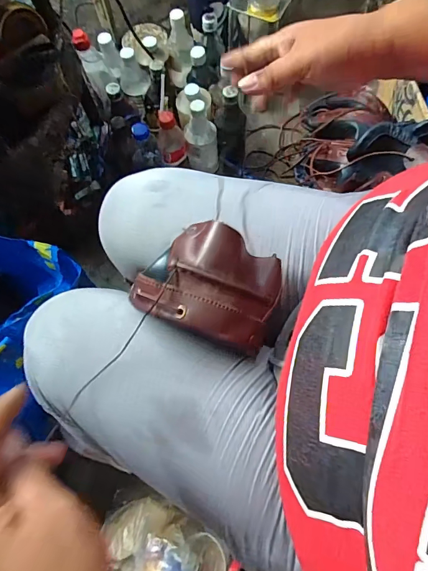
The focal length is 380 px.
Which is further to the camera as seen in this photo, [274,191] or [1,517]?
[274,191]

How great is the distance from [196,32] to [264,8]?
0.666ft

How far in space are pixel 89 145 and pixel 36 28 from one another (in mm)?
234

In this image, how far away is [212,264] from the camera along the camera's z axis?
278 mm

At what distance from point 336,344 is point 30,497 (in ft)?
0.56

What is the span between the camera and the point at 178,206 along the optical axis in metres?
0.35

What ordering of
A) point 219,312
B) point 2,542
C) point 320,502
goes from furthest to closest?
1. point 219,312
2. point 320,502
3. point 2,542

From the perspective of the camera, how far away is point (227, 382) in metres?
0.30

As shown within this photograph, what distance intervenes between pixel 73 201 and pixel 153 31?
1.534ft

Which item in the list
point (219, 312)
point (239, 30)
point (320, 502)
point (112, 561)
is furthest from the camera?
point (239, 30)

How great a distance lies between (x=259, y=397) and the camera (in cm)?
30.0

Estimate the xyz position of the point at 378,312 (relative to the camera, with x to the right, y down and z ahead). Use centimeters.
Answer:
(8.1, 1.3, 18.9)

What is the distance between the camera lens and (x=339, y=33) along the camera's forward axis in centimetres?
31.1

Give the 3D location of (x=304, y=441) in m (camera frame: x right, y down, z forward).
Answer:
(0.049, 0.084, 0.205)

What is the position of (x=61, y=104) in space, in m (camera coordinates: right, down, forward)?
(-0.238, -0.282, 0.594)

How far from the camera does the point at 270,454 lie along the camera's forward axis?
277 mm

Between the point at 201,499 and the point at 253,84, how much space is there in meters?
0.35

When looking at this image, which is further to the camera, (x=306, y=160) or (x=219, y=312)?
(x=306, y=160)

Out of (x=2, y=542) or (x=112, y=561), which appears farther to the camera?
(x=112, y=561)

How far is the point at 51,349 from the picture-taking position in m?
0.32

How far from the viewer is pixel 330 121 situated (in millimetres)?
746

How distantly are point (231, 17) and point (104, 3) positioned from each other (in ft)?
1.22

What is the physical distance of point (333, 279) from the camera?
0.23 m
